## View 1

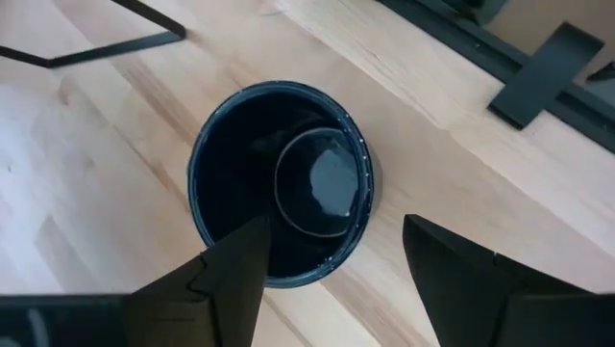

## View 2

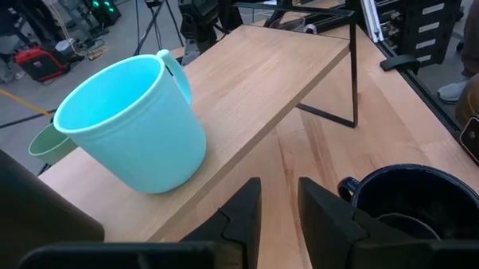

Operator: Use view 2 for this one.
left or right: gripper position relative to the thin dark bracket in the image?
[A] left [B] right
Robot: [A] left
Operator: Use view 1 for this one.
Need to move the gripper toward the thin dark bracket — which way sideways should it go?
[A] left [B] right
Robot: [A] left
